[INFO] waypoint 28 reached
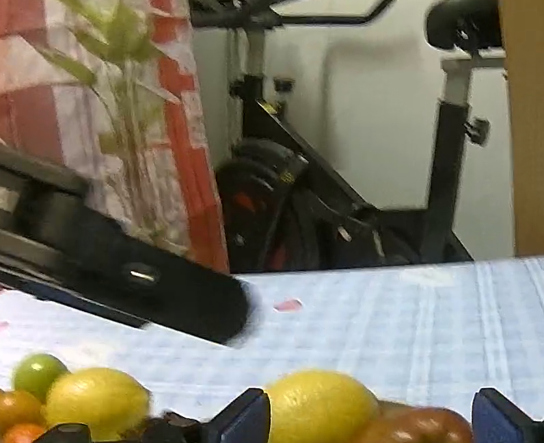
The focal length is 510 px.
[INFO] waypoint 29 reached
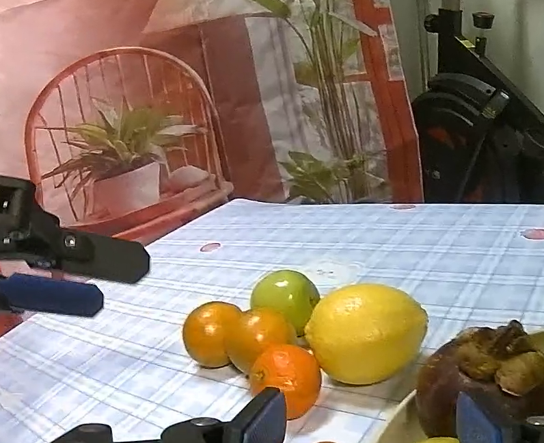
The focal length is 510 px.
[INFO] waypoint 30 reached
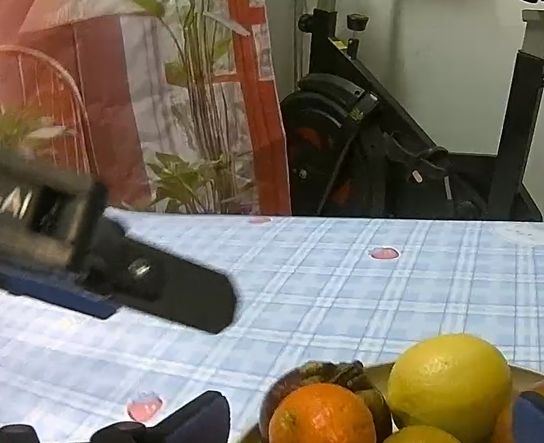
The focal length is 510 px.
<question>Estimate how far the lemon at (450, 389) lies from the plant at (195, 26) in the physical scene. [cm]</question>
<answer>103.9 cm</answer>
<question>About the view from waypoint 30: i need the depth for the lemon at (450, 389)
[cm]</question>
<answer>19.3 cm</answer>
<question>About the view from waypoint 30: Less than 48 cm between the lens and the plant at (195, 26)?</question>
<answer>nope</answer>
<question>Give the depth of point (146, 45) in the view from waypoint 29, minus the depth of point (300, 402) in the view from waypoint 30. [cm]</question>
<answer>77.0 cm</answer>
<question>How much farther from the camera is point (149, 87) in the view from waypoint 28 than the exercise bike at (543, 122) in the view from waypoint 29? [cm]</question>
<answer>17.4 cm</answer>
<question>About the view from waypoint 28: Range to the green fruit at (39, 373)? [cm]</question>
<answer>30.8 cm</answer>
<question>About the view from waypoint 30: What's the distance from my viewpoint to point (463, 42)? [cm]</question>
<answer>118.6 cm</answer>
